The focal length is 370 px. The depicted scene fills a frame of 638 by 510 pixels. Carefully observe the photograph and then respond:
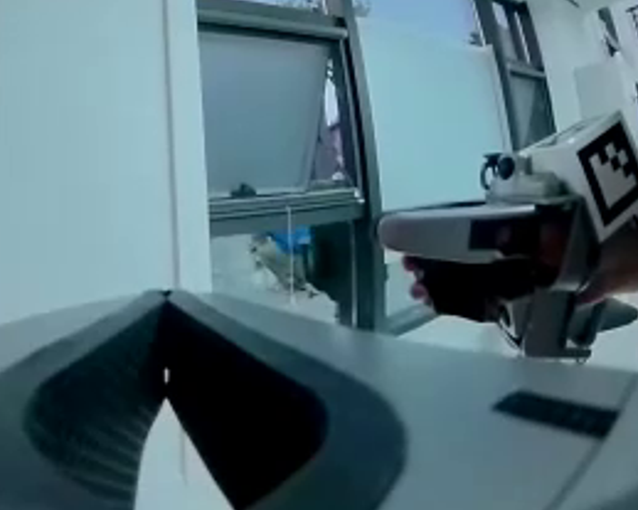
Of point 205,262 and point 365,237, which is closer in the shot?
point 205,262

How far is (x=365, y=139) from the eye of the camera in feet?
5.798

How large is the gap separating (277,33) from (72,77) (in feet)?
3.438

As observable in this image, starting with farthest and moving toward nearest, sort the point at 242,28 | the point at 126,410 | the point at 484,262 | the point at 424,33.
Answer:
the point at 424,33
the point at 242,28
the point at 484,262
the point at 126,410

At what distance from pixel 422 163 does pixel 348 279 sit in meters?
0.829

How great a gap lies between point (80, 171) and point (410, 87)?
1.981m

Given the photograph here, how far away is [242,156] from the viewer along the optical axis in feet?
5.113

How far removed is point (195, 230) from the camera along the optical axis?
101.1 cm

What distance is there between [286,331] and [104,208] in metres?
0.920

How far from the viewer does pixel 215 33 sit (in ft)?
4.388

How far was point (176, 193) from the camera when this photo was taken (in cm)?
95.9

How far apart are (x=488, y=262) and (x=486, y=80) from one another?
10.351 ft

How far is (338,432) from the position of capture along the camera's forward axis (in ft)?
0.213

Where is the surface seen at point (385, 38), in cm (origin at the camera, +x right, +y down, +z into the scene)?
(47.0, -120.0, 204.5)

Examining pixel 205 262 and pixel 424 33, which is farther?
pixel 424 33

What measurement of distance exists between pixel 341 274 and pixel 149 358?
6.279ft

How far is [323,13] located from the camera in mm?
1634

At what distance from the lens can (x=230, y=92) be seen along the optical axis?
145.4cm

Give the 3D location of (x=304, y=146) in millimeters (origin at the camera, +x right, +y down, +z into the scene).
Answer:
(-52, -496, 1766)

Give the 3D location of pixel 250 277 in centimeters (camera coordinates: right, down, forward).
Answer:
(-29.6, 10.4, 173.0)

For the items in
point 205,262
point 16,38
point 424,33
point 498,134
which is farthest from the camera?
point 498,134

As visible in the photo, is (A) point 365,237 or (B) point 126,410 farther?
(A) point 365,237

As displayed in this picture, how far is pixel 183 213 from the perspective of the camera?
3.215 feet
